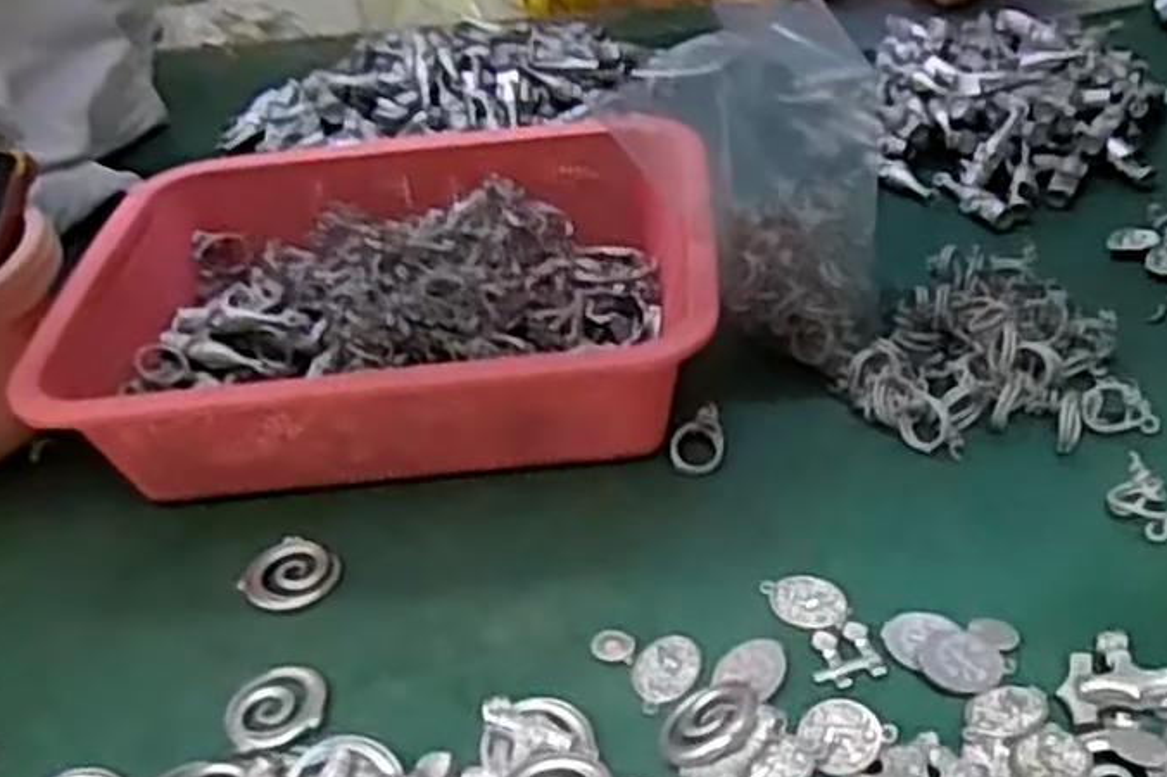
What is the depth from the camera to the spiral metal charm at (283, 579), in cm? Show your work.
Edge pixels: (241, 574), (342, 574)
True size parallel to the image plane ≈ 4.3 cm
Size in the image = 342 − 241 = 101 px
Focal length ≈ 1240 px
Depth = focal length × true size ÷ size in the image = 1240 × 4.3 ÷ 101 = 52.8 cm
